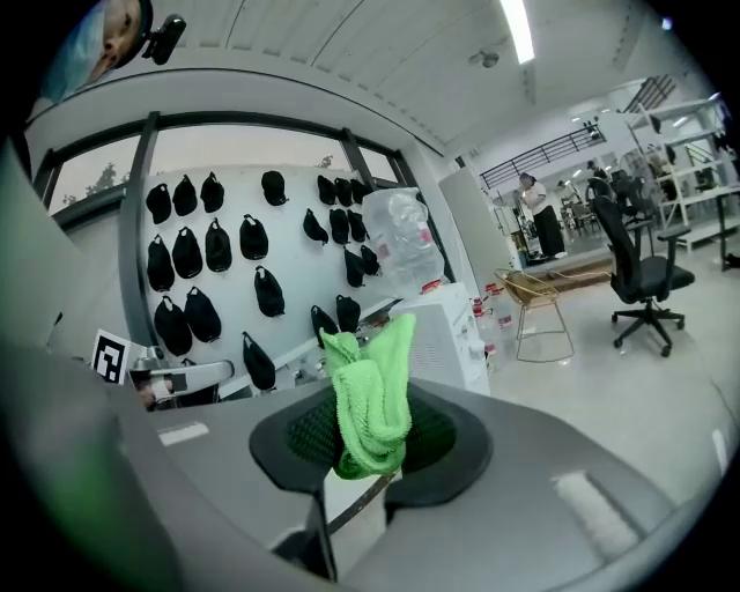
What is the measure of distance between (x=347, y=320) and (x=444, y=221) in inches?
67.69

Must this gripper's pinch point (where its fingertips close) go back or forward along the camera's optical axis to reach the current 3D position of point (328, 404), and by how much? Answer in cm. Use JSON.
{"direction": "back", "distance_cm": 3.1}

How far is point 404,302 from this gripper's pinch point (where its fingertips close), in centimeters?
70.7

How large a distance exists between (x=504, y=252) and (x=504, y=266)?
153 millimetres

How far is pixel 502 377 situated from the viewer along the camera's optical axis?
100.8 cm

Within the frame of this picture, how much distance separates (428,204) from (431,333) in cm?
194.3

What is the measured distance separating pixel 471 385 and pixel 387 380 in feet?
2.552

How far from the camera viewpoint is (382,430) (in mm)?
71

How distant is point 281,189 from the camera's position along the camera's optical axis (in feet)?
3.043

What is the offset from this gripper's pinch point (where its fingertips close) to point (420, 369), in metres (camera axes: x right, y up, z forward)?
(0.234, -0.307, 0.660)

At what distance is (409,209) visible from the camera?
2.195ft

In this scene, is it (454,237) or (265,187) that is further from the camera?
(454,237)

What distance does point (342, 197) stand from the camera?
126.4cm

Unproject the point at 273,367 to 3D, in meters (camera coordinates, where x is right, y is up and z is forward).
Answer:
(-0.479, -0.362, 0.746)

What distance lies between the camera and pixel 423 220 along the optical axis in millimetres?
709

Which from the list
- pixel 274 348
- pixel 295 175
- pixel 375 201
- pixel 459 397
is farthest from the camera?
pixel 295 175

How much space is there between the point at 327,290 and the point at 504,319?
5.097 ft

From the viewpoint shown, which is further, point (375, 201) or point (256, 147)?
point (256, 147)

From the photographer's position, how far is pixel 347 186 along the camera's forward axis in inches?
49.06

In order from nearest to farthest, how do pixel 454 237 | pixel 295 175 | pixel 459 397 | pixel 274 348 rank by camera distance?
1. pixel 459 397
2. pixel 274 348
3. pixel 295 175
4. pixel 454 237

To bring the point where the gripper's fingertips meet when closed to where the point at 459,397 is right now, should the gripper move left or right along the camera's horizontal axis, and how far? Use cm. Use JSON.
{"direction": "right", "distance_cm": 4.9}

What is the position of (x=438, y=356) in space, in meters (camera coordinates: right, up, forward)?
(0.277, -0.265, 0.674)

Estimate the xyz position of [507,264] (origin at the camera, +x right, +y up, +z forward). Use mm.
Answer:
(1482, 316, 1625)

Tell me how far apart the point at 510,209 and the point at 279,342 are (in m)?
3.171

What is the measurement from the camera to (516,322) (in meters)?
1.361

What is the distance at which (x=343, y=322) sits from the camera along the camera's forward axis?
1.067 metres

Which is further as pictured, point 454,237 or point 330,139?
point 454,237
